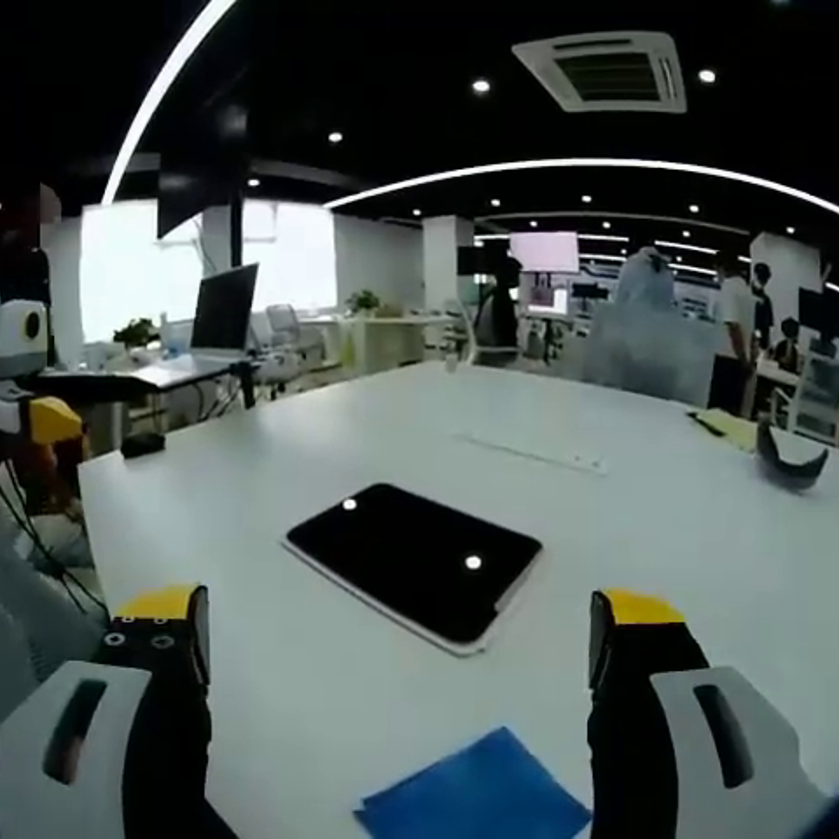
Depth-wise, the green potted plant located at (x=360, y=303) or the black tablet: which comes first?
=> black tablet
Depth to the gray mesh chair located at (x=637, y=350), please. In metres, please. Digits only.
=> 0.954
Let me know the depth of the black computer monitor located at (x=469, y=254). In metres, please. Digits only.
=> 3.868
